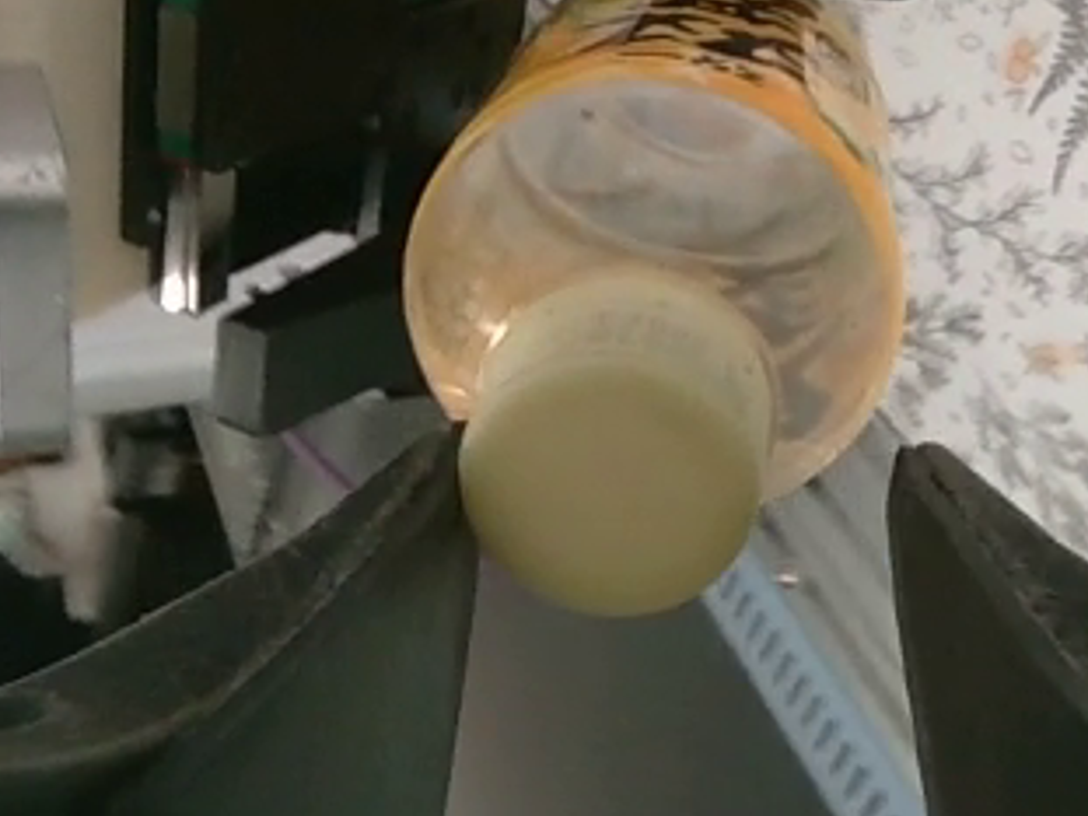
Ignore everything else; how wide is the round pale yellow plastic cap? 29 millimeters
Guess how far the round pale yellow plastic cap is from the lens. 129 millimeters
